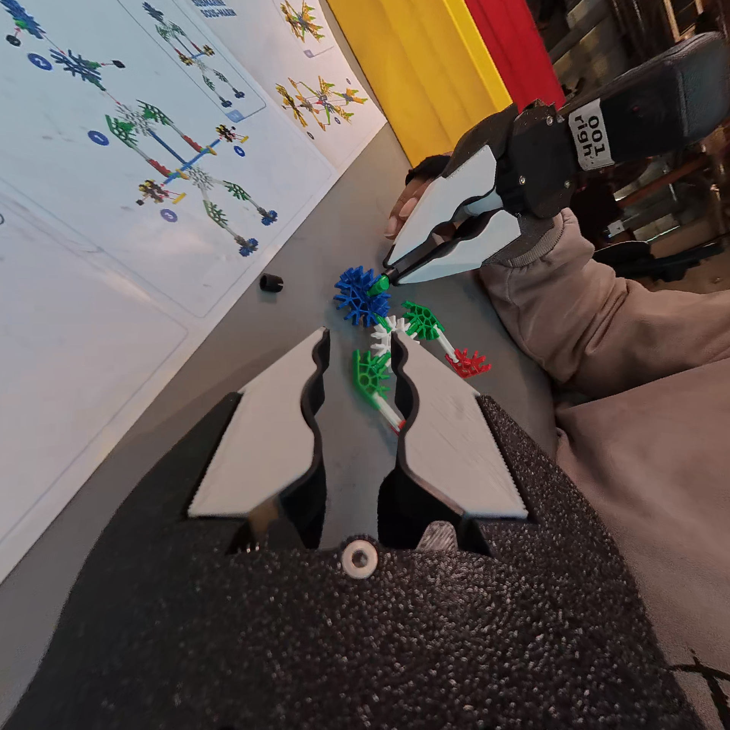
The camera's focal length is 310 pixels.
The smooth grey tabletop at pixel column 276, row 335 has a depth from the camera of 0.162 m.
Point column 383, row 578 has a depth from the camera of 0.050 m.
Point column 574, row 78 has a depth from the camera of 4.555 m.
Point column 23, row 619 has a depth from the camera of 0.079 m.
